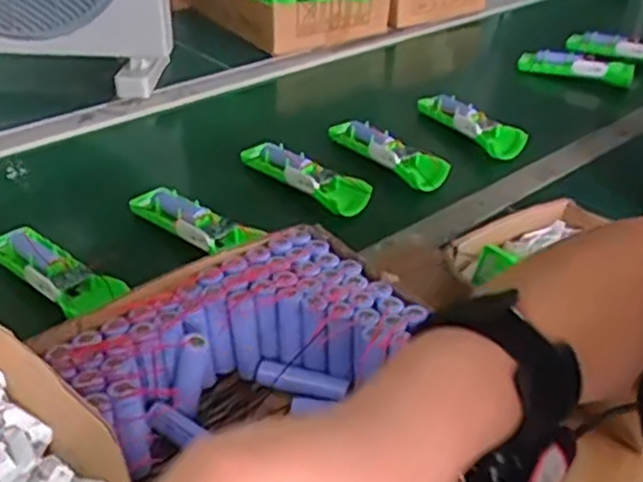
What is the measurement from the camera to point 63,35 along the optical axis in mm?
968

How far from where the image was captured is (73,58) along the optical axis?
99.8 cm

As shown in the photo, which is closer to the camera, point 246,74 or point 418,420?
point 418,420

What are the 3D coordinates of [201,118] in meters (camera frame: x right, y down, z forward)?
(-0.179, -0.184, 1.078)

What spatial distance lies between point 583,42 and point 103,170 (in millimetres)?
758

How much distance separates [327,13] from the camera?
1.135m

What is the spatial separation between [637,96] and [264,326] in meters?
0.882

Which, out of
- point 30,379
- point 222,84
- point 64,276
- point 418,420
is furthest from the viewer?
point 222,84

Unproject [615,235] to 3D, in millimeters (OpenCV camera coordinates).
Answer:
(148, -3, 356)

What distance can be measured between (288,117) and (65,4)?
36.2 cm

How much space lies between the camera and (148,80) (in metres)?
0.966

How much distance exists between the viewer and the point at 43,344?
46.1 centimetres

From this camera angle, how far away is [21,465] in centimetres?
34.4

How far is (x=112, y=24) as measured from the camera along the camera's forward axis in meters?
0.953

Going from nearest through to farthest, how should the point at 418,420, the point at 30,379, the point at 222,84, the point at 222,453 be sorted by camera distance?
the point at 222,453, the point at 418,420, the point at 30,379, the point at 222,84

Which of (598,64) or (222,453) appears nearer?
(222,453)

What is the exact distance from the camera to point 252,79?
43.02 inches

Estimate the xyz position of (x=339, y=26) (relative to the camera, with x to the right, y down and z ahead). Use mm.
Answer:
(30, -346, 1157)

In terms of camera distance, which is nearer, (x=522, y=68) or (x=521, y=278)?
(x=521, y=278)

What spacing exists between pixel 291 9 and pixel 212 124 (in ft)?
0.700

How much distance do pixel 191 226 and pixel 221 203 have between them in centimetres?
45.7

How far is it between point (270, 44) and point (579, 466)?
83.1 cm

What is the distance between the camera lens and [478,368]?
274 millimetres
